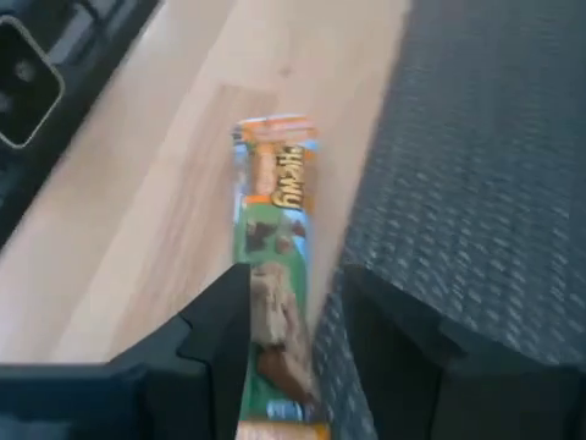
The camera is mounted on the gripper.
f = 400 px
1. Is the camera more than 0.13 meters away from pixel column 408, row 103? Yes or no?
yes
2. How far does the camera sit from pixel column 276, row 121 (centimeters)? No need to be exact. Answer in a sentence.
Pixel column 276, row 121 sits 18 centimeters from the camera.
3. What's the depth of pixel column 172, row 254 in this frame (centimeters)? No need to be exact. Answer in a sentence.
Relative to the camera, pixel column 172, row 254 sits at a depth of 17 centimeters.
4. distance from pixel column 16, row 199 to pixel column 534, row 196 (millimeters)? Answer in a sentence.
The distance separating pixel column 16, row 199 and pixel column 534, row 196 is roughly 234 millimeters.
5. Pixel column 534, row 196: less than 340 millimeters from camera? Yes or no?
yes
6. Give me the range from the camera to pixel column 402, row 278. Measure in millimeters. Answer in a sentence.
Pixel column 402, row 278 has a depth from the camera of 163 millimeters.
